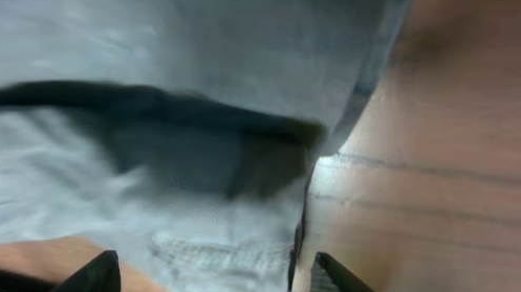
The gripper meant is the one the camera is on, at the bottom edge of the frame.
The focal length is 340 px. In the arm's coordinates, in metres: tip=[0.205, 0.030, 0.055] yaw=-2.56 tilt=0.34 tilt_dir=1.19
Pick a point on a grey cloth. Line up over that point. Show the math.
Grey cloth: pixel (171, 180)
Going straight down, the gripper lands at: (255, 161)
Gap right in the image ≈ -0.033 m
Gap up in the image ≈ -0.010 m
Image right, in the arm's axes = (cos(yaw), sin(yaw)) = (cos(-2.56), sin(-2.56)) = (-0.836, -0.549)
Image up, in the arm's axes = (-sin(yaw), cos(yaw)) = (0.549, -0.836)
Move = gap right × image right + gap up × image up = -0.033 × (-0.836, -0.549) + (-0.010) × (0.549, -0.836) = (0.022, 0.026) m
New position = tip + move = (0.205, 0.030) + (0.022, 0.026) = (0.227, 0.056) m
Length of the move = √(0.022² + 0.026²) = 0.034 m
Lined up before moving (within 0.02 m)? 0.034 ≥ 0.02, so no
